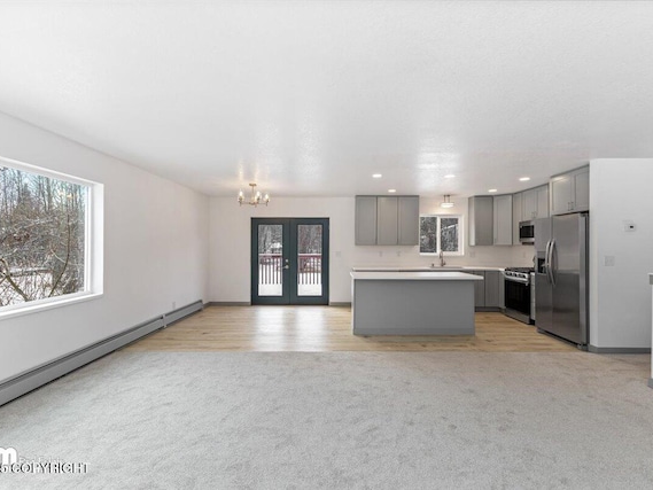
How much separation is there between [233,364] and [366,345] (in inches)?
71.5

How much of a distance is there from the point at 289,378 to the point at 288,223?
4756 mm

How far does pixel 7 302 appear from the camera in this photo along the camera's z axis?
10.5 ft

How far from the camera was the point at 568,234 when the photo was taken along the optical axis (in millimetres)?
4756

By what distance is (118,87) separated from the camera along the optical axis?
249cm

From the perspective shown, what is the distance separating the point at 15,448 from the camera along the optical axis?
2.37m

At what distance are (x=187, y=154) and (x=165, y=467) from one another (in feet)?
11.1

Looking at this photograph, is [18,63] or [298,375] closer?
[18,63]

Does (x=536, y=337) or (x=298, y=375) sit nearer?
(x=298, y=375)

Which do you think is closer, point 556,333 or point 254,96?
point 254,96

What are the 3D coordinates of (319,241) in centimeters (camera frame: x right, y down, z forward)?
(-15, -8, 793)

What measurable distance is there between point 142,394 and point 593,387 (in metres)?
4.31

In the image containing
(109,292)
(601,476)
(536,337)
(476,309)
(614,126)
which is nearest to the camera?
(601,476)

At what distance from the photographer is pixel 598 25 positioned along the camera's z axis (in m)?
1.73

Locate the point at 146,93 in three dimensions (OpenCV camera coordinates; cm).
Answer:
(-133, -112, 258)

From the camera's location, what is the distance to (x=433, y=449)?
2.32 m

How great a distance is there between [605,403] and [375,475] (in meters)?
2.35

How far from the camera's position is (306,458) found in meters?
2.23

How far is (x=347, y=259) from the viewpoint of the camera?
7872mm

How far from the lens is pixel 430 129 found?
3280 mm

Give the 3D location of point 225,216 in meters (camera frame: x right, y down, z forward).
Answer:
(-2.31, -0.66, 7.97)

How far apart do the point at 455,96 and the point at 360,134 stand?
1.10m

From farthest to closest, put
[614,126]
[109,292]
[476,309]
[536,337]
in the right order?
[476,309] → [536,337] → [109,292] → [614,126]
